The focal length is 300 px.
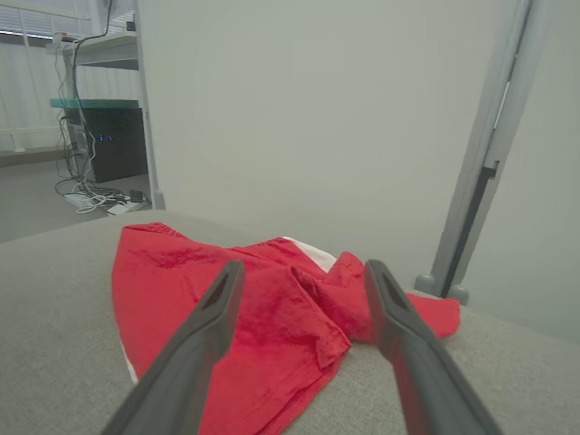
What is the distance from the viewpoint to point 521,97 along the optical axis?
49.3cm

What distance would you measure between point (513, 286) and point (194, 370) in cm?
68.0

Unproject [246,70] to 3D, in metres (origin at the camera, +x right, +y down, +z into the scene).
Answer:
(-0.110, -0.371, 0.787)

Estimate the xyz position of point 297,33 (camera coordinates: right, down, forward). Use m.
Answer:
(0.017, -0.406, 0.688)

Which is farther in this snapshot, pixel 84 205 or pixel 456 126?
pixel 84 205

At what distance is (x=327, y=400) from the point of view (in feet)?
0.653

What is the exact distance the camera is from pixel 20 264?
36.7cm

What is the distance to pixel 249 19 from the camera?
74.7cm

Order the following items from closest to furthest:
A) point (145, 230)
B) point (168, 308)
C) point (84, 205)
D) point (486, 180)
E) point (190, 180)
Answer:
point (168, 308) → point (145, 230) → point (486, 180) → point (190, 180) → point (84, 205)

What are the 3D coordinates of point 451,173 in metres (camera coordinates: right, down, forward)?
(0.315, -0.087, 0.581)

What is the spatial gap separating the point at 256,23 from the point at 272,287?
720 millimetres

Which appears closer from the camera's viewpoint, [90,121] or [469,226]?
[469,226]

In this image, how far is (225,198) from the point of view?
0.956 m

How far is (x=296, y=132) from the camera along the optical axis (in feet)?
2.470

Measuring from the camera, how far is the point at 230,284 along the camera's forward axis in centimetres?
9.1

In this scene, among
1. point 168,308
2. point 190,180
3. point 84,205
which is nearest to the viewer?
point 168,308

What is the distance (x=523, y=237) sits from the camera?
531 mm

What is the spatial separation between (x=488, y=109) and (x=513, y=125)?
50mm

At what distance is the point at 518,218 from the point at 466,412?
2.014 feet

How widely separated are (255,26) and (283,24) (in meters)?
0.080

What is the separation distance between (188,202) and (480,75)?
2.947 feet

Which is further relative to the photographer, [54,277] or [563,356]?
[54,277]

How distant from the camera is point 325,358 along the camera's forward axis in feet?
0.710
